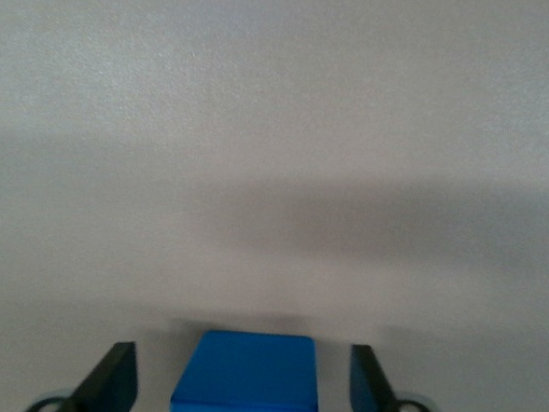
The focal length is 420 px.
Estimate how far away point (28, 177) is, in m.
0.186
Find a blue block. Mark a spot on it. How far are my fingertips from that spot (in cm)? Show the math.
Where the fingertips would meet: at (247, 359), depth ≈ 16.4 cm
Blue block: at (242, 394), depth ≈ 14.5 cm
Ahead = object depth - fingertip depth = 14.5 - 16.4 = -1.9 cm
Right of the fingertips ≈ -0.1 cm
Down from the fingertips ≈ 0.6 cm
Straight-line distance = √(ahead² + right² + down²) = √((-1.9)² + (-0.1)² + 0.6²) = 2.0 cm
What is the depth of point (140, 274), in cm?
19.1
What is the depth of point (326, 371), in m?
0.194
